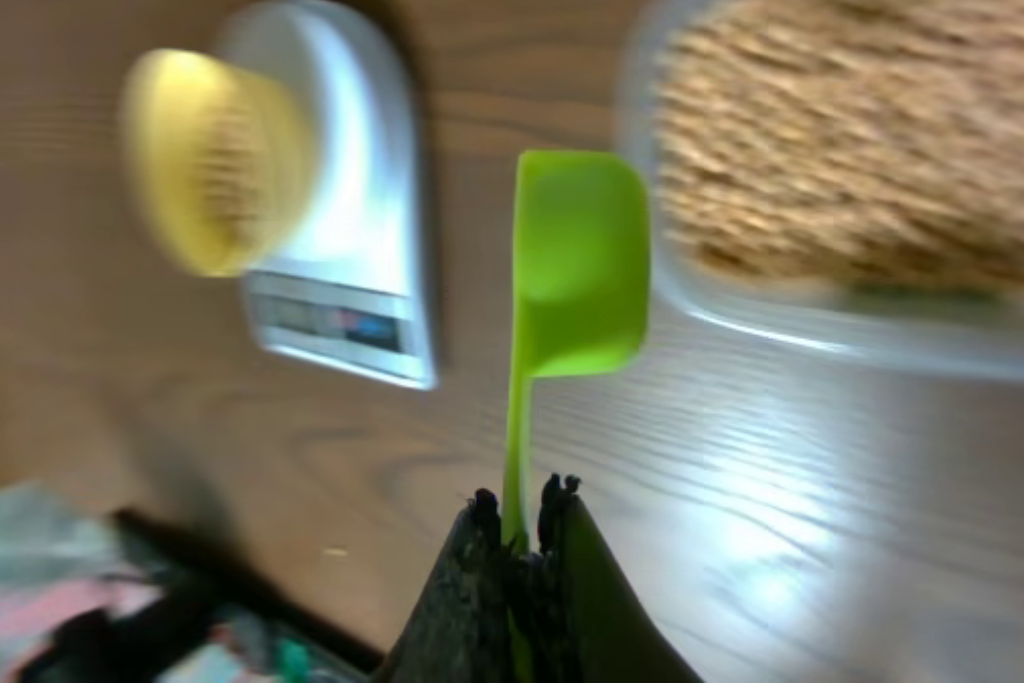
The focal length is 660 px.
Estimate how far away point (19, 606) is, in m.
1.009
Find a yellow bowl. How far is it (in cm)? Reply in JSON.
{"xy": [213, 124], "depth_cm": 38.4}
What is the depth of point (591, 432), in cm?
34.5
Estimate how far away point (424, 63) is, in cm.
34.7
